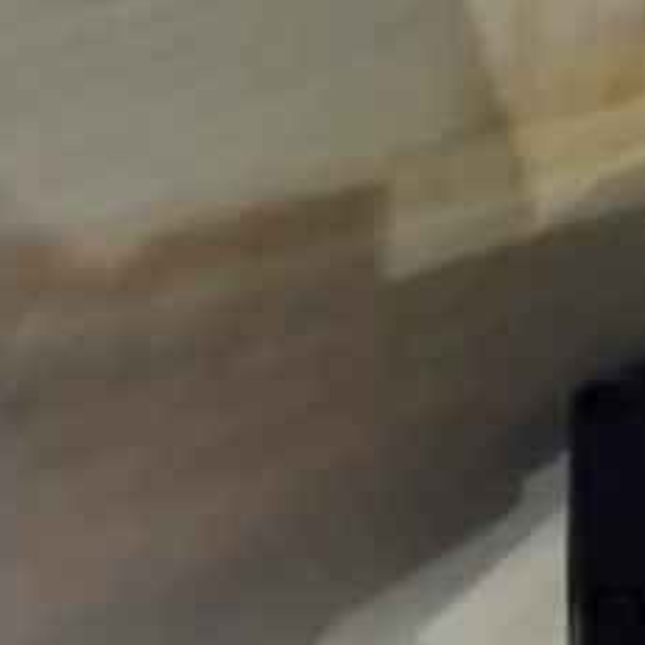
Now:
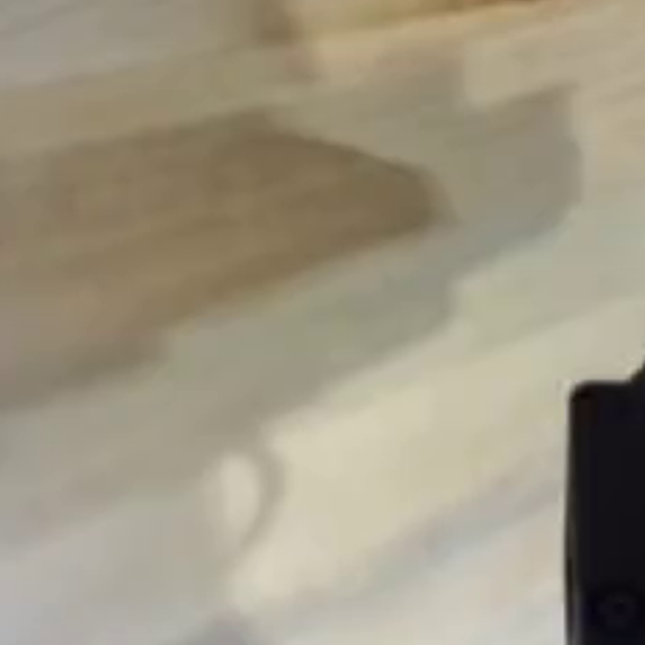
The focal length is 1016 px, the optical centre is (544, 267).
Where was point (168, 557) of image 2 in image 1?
out of view
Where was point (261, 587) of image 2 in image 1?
out of view
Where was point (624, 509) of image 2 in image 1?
on the gripper
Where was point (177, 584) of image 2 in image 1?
out of view
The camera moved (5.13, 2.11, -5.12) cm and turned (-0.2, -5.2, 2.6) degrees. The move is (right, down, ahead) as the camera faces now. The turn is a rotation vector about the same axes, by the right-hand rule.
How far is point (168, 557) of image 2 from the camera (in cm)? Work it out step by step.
Match in image 1: out of view, so can't triangulate
Depth by eye ≈ 21.6 cm
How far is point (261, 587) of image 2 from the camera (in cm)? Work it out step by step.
Match in image 1: out of view, so can't triangulate
Depth by eye ≈ 23.9 cm
